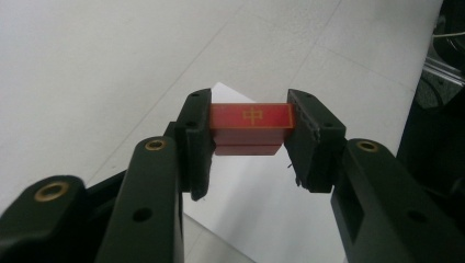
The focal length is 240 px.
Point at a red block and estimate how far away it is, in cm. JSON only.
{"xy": [250, 127], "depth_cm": 8.2}
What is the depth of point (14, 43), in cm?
22.9
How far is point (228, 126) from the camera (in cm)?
8.2
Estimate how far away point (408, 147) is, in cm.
21.4
